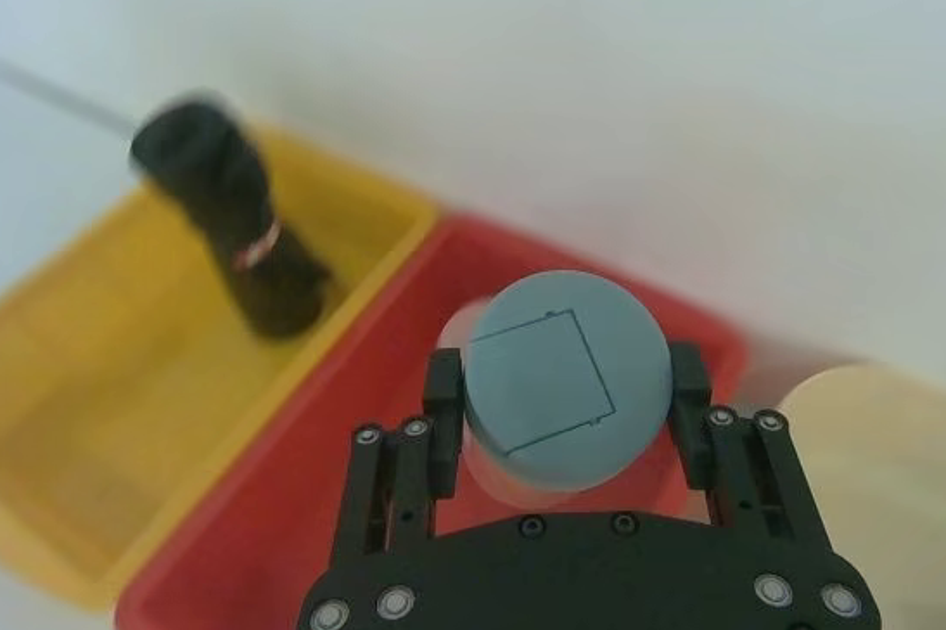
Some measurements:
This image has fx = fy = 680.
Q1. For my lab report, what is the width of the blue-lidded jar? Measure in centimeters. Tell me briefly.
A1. I'd put it at 5.0 cm.

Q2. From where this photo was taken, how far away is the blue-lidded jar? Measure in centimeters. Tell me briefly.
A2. Approximately 16.1 cm.

